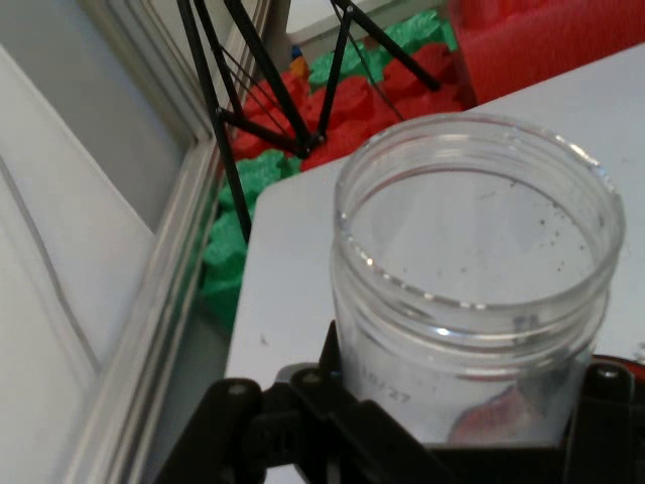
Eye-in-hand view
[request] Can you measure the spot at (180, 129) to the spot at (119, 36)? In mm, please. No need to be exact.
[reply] 190 mm
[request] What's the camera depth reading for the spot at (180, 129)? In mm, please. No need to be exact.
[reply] 1129 mm
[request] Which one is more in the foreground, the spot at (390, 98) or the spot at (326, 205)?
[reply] the spot at (326, 205)
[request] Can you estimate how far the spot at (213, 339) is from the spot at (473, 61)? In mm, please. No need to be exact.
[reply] 595 mm
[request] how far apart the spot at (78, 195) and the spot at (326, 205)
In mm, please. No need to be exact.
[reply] 332 mm
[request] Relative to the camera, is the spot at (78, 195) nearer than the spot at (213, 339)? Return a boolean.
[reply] true
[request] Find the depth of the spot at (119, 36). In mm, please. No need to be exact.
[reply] 1010 mm
